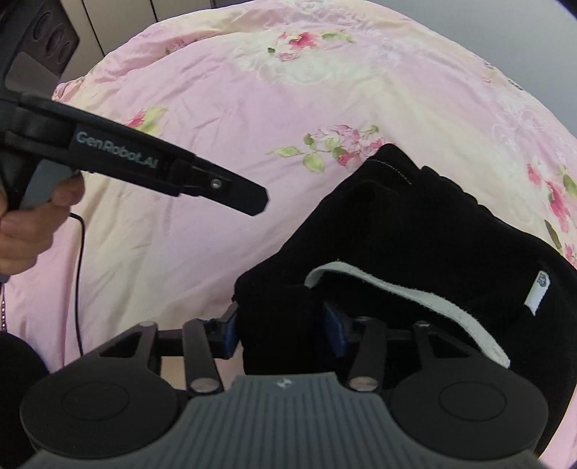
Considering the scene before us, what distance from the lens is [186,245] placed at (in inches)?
9.89

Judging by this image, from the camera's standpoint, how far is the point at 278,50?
0.44 metres

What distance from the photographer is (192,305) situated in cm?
22.1

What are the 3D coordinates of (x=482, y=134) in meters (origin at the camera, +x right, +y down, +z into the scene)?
(0.281, -0.160, 0.292)

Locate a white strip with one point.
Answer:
(414, 292)

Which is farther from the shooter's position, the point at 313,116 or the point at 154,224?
the point at 313,116

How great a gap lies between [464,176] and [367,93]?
0.613 feet

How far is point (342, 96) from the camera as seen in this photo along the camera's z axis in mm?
337

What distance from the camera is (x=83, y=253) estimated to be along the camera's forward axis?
9.88 inches

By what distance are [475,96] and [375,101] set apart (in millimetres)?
217

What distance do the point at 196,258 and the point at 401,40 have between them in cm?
63.9

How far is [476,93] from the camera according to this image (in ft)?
1.12

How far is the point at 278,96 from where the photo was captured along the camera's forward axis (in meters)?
0.35

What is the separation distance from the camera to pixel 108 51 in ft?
3.74

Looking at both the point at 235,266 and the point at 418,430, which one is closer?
the point at 418,430

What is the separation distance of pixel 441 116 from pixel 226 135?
0.998 feet

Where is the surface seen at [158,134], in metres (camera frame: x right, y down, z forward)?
(-0.195, -0.162, 0.338)

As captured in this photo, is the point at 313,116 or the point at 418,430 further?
the point at 313,116
